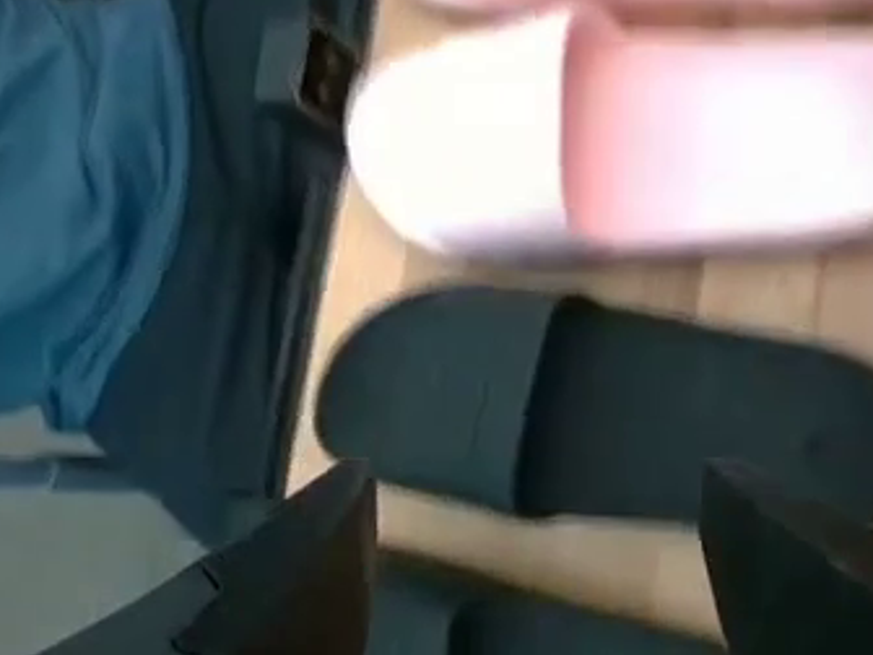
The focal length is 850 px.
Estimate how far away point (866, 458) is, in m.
0.293
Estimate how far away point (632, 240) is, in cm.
33.4
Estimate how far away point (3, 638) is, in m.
1.417
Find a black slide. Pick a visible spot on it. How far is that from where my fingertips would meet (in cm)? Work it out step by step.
Where the fingertips would meet: at (537, 494), depth ≈ 10.9 cm
Black slide: at (531, 404), depth ≈ 31.0 cm
Forward = object depth − fingertip depth = 31.0 − 10.9 = 20.1 cm
Right of the fingertips ≈ 1.7 cm
Down from the fingertips ≈ 0.1 cm
Total distance = √(forward² + right² + down²) = √(20.1² + 1.7² + 0.1²) = 20.2 cm
